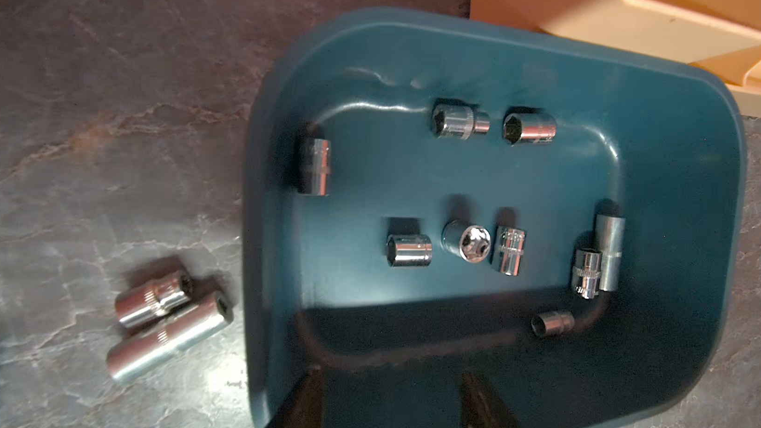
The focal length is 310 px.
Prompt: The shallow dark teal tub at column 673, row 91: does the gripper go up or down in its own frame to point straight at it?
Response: up

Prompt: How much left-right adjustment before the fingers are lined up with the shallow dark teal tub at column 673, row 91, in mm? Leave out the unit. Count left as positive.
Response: -142

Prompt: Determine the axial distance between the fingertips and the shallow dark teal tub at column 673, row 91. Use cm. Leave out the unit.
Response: 10.2

